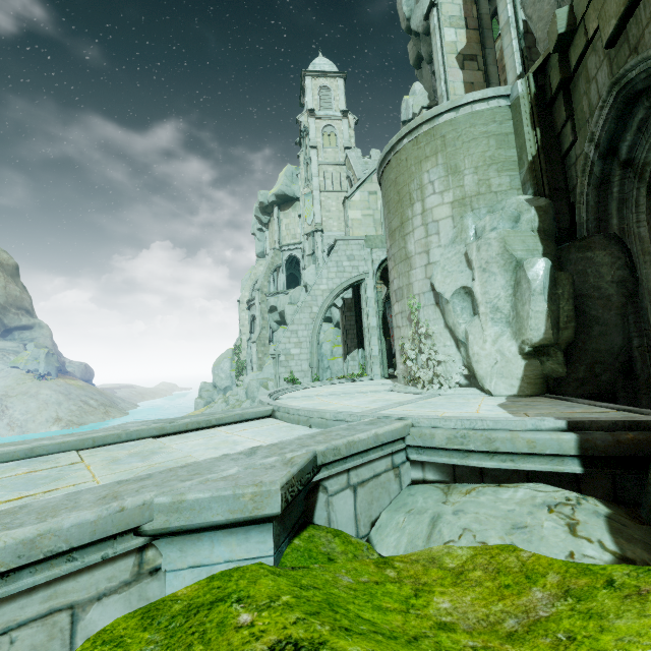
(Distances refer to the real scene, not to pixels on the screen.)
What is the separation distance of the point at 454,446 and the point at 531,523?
1.17 m

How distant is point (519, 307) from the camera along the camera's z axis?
23.1ft

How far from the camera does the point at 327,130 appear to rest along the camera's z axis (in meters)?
39.8

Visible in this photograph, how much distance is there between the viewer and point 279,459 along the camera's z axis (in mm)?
3105

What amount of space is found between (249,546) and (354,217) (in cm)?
1721

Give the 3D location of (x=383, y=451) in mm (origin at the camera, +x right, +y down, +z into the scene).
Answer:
(752, 1616, 4188)

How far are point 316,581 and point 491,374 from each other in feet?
22.9

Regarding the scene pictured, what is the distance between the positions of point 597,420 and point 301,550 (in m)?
3.50

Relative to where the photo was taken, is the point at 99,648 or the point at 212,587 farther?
the point at 212,587

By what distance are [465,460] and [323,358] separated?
93.4 feet

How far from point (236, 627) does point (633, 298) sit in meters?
8.58

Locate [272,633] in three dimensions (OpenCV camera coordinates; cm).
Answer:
(-21, 122, 129)

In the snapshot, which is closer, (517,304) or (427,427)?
(427,427)

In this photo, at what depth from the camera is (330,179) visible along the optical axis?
3900 centimetres

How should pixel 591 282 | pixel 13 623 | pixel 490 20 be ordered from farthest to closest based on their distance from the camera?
pixel 490 20 > pixel 591 282 > pixel 13 623

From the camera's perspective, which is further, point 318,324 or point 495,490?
point 318,324

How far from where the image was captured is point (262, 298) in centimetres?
4050

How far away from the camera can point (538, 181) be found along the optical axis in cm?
793

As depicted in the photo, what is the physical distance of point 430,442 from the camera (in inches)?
170

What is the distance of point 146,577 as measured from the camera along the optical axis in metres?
2.37

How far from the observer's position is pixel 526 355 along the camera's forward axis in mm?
7195

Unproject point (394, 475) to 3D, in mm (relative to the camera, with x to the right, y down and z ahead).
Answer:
(912, 1993, 4324)

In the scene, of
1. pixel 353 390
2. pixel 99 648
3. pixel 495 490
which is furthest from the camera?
pixel 353 390
